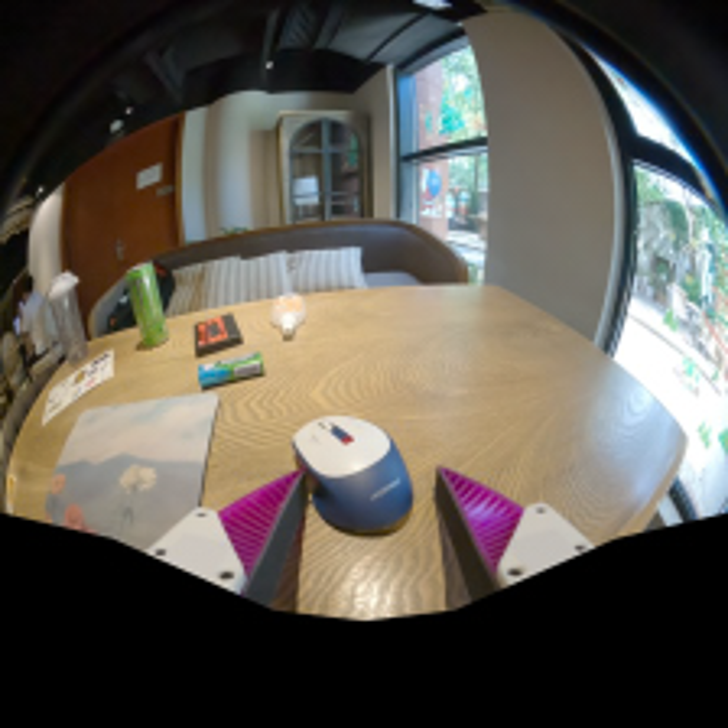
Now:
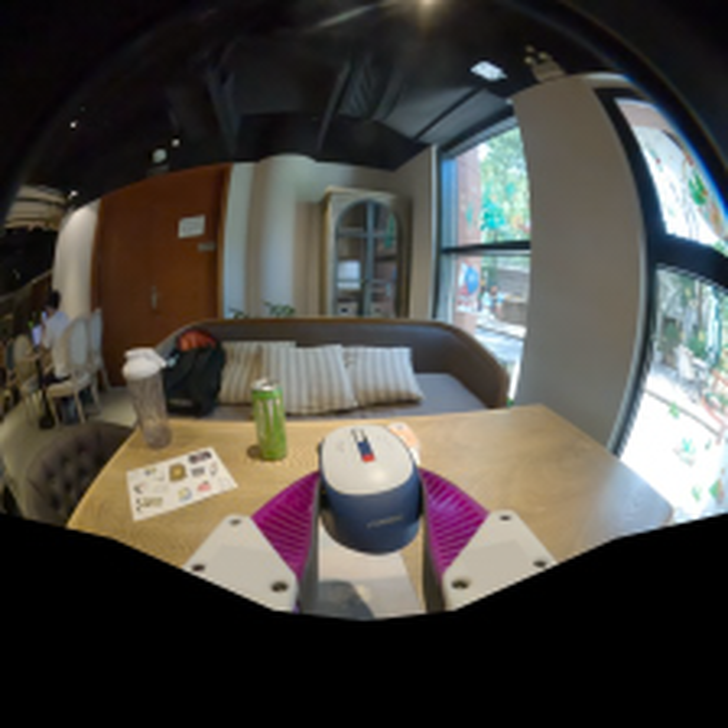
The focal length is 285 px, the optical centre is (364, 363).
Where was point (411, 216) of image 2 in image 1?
[369, 129]
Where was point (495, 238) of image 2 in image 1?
[454, 140]
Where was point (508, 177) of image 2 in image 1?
[465, 84]
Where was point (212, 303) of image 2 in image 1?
[174, 240]
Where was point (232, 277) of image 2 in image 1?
[191, 213]
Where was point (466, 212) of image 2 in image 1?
[425, 120]
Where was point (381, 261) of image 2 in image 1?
[346, 178]
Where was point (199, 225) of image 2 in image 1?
[157, 173]
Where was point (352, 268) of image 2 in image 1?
[309, 183]
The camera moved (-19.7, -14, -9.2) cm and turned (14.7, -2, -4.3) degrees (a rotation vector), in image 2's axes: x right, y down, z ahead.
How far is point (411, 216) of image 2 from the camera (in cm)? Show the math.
In image 1: (369, 129)
Lens distortion: too large to triangulate
Depth by eye: about 262.1 cm
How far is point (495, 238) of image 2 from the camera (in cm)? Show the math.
In image 1: (454, 140)
Lens distortion: too large to triangulate
Depth by eye: about 177.7 cm
